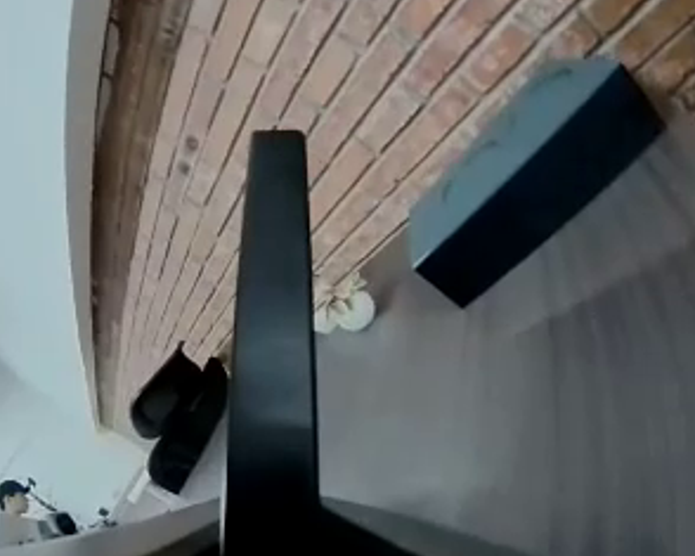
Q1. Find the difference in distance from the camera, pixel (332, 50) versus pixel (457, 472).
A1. About 11.4 inches

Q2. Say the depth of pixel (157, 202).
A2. About 31.8 inches

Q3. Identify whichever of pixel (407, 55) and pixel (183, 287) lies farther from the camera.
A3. Pixel (183, 287)

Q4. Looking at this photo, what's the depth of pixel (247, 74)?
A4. About 22.0 inches

